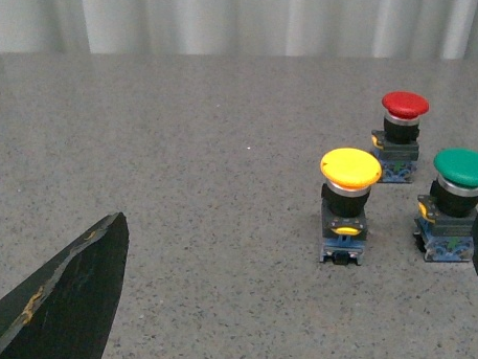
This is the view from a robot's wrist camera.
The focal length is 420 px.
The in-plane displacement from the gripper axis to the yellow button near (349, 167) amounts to 0.05m to the right and 0.08m down.
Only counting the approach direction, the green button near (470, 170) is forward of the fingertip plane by 0.14m.
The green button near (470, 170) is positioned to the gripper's right.
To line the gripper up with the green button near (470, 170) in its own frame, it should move 0.13m to the right and 0.08m down.
